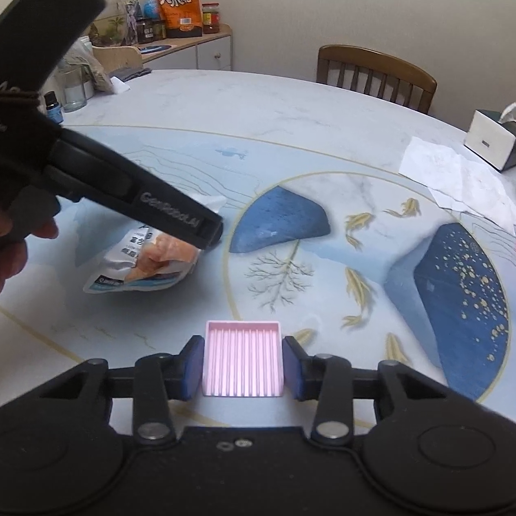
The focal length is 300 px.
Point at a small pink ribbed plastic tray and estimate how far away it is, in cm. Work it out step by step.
Position in the image: (242, 360)
Edge pixels: (243, 321), (243, 396)
Span in the image = 396 - 321 = 75 px
Actual span ~ 3.9 cm
Distance = focal length * actual span / span in the image = 300 * 3.9 / 75 = 15.6 cm
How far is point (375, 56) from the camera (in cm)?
81.4
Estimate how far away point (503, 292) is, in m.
0.199
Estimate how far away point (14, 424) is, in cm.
4.7
